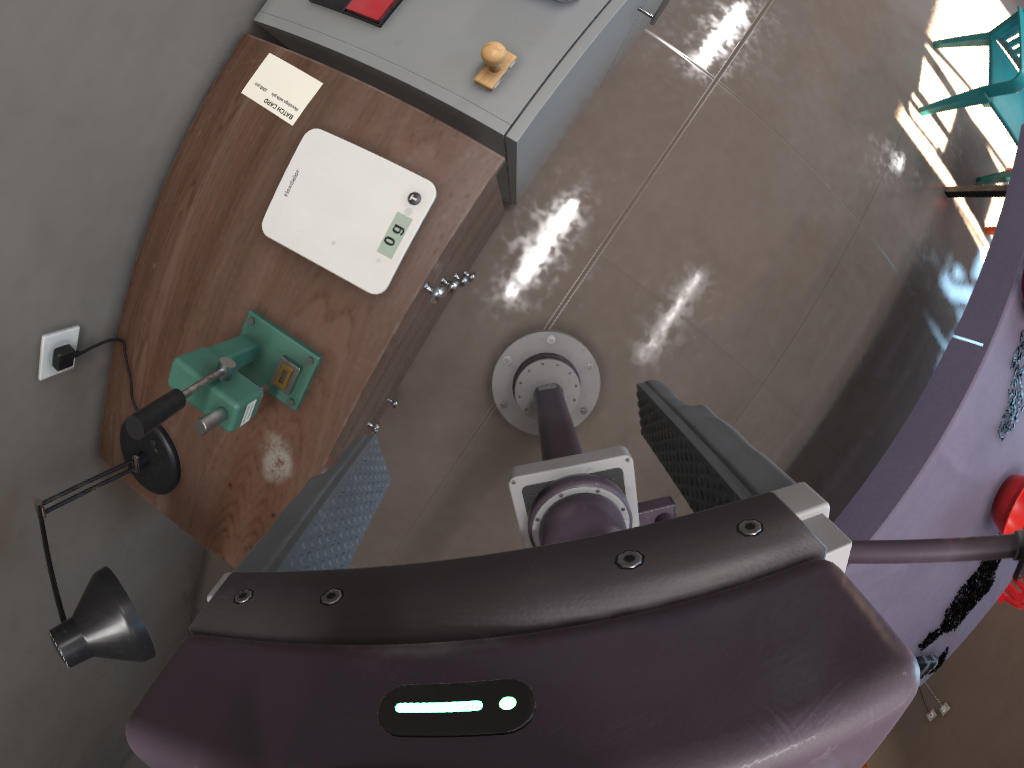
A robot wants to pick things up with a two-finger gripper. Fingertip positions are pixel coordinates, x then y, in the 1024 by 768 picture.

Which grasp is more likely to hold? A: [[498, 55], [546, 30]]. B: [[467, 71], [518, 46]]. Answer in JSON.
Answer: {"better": "B", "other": "finger_hits_object"}

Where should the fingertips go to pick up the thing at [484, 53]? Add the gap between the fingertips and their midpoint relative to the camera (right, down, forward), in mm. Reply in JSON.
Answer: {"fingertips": [[473, 62], [513, 57]], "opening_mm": 51, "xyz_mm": [-23, -405, 455]}

